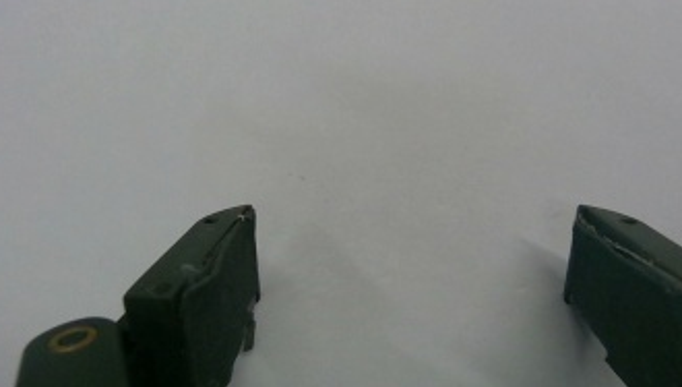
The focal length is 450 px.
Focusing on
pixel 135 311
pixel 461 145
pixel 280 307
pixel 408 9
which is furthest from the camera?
pixel 408 9

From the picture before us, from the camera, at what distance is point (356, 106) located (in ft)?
0.447

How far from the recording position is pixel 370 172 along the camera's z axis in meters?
0.124

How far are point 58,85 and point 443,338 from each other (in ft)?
0.447

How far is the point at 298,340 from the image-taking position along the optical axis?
0.335ft

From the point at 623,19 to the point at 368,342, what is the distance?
0.144 metres

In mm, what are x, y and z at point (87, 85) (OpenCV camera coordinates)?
(-78, -33, 146)

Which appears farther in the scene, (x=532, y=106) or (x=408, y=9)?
(x=408, y=9)

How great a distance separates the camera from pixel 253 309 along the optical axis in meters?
0.105

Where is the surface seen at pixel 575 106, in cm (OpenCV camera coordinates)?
(7.2, -2.7, 13.3)

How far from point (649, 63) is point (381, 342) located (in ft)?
0.419

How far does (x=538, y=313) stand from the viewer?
0.334ft

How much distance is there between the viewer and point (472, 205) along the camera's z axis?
0.117 meters

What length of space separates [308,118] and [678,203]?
106 mm

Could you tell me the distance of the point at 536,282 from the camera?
0.105m

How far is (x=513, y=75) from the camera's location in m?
0.140

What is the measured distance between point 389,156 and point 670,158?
0.081 metres

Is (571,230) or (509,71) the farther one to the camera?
(509,71)

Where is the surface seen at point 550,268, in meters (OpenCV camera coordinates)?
(0.052, 0.018, 0.107)

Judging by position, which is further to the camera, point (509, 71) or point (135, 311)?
point (509, 71)

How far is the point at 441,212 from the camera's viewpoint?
0.382 feet

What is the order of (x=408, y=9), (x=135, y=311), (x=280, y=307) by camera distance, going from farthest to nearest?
(x=408, y=9)
(x=280, y=307)
(x=135, y=311)

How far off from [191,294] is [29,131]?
0.345 ft
